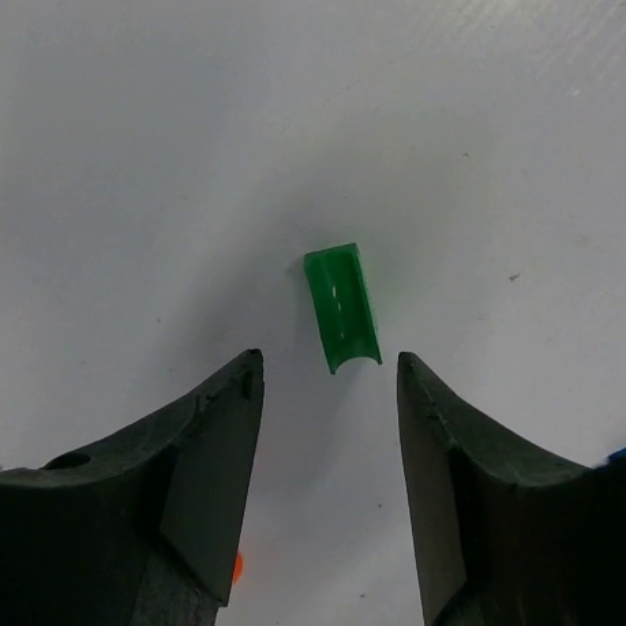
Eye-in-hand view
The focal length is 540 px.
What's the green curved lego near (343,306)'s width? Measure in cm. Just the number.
1.6
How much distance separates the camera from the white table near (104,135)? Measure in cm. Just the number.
14.2
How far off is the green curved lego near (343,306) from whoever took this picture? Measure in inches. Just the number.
6.3
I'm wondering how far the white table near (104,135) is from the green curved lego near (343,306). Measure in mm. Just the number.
80
